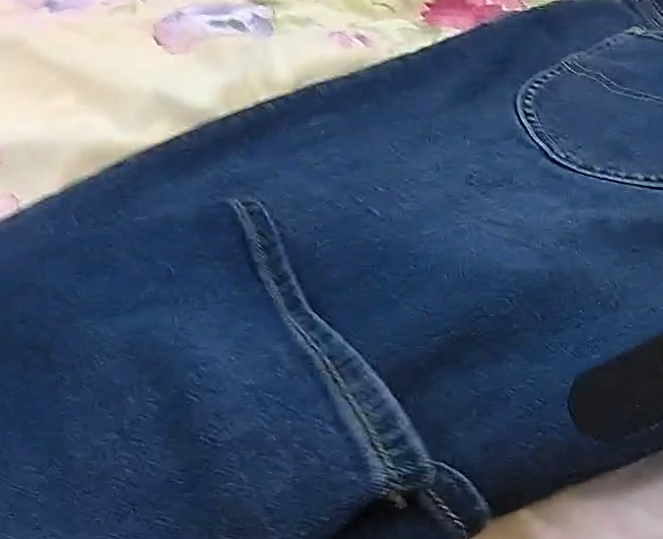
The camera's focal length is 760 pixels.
Which is further off, the bed at pixel x=18, y=10 or the jeans at pixel x=171, y=355?
(1) the bed (2) the jeans
(1) the bed

What's the distance from my viewpoint to pixel x=287, y=59?
(1) 41.7cm (2) 63.3cm
(1) 41.7cm

how far away is the bed at pixel x=18, y=10 from the jeans at pixel x=171, y=355
(1) 20.9cm (2) 34.2cm (3) 91.5cm (4) 56.0cm
(2) 34.2cm

At what distance from the camera does pixel x=431, y=523 appear?
(1) 20.9cm (2) 32.3cm (3) 8.7cm (4) 13.5cm
(1) 20.9cm

Distance of pixel x=431, y=523 relative to pixel x=374, y=68?
(1) 44.9cm (2) 26.4cm
(2) 26.4cm

